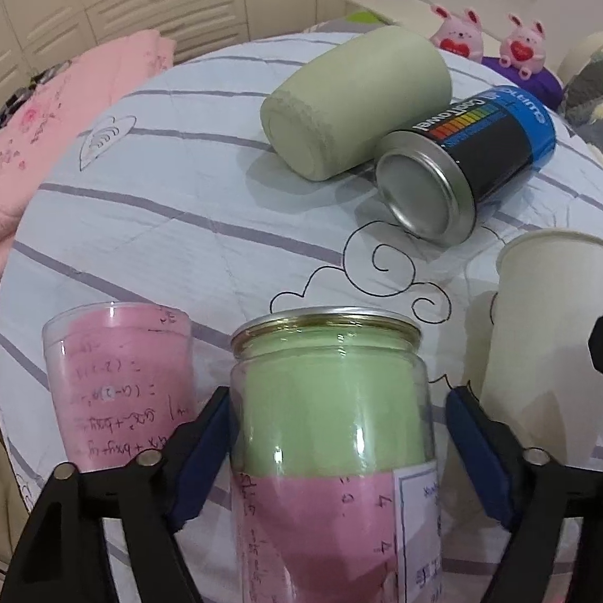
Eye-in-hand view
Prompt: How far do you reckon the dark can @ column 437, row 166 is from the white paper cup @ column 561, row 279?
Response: Best guess: 6.7 cm.

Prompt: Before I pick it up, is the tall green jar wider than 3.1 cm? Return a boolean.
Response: True

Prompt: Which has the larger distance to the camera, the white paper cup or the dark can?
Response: The dark can.

